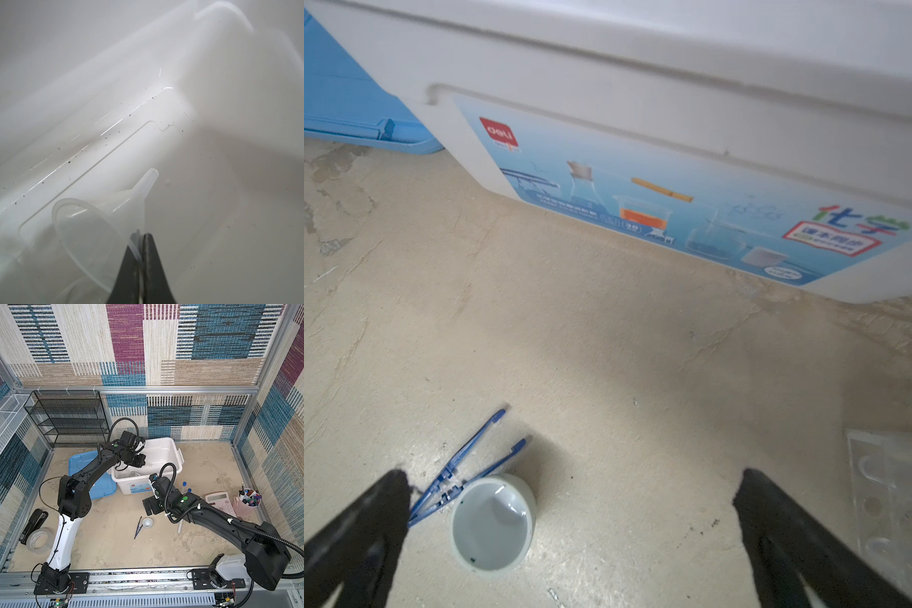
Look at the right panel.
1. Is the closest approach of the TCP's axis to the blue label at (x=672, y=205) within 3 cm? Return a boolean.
False
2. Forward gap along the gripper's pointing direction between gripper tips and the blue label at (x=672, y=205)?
9.9 cm more.
